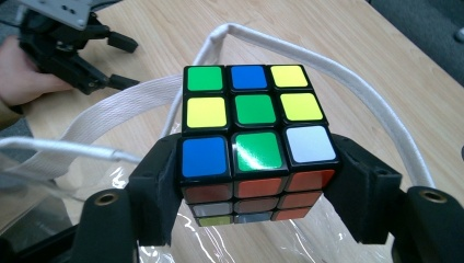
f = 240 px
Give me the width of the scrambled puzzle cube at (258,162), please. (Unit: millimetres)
Something like 55 mm.

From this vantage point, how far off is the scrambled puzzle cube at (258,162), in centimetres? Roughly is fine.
Around 8 cm.

